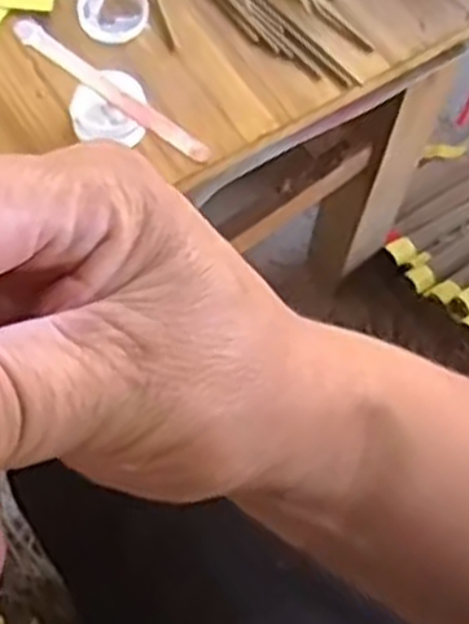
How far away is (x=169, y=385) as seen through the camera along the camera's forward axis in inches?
7.05

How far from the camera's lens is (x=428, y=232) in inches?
35.46

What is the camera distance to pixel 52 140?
479mm

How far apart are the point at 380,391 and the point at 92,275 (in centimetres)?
8.2

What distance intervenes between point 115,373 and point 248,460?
0.128 ft

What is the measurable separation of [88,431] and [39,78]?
360mm

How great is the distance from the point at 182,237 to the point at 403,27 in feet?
1.25

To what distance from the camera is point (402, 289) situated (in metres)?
0.90

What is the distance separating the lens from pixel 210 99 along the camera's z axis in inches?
19.52

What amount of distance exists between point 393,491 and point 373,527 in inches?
0.48

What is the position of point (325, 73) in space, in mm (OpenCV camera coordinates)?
(49, -128, 508)

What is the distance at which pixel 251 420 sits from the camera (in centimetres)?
19.4

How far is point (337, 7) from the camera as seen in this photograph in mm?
525

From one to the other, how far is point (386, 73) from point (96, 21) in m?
0.16

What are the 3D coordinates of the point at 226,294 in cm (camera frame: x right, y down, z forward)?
(-0.2, -0.4, 19.0)

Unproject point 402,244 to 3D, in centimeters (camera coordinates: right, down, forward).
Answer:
(15.4, -6.3, 88.6)

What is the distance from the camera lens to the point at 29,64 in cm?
49.4

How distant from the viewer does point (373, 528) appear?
244mm
